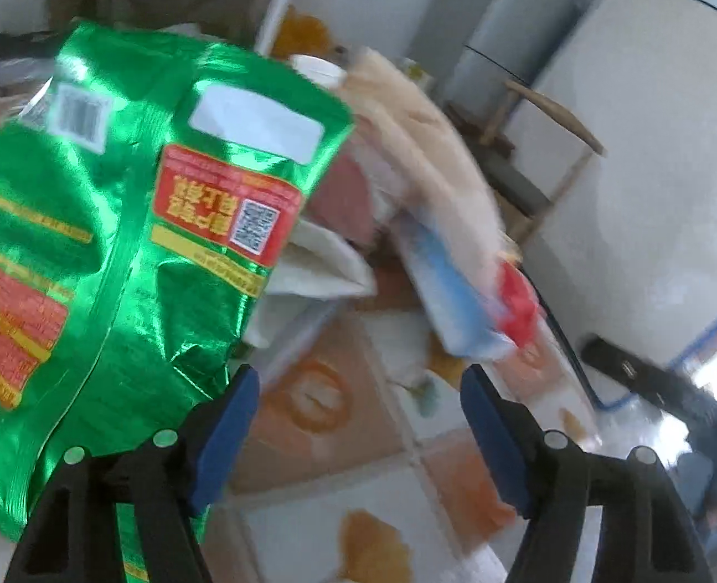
<question>Give the depth of point (379,240) relative to the camera. (Unit: centimetres)</question>
<answer>25.6 cm</answer>
<question>Say the depth of point (515,308). (Unit: centimetres)</question>
<answer>21.2 cm</answer>
<question>Given point (254,34) and point (282,353), return the one farther from the camera.</question>
<answer>point (254,34)</answer>
<question>If you measured from the camera, would point (358,332) or point (553,301) be closer?</question>
<answer>point (358,332)</answer>
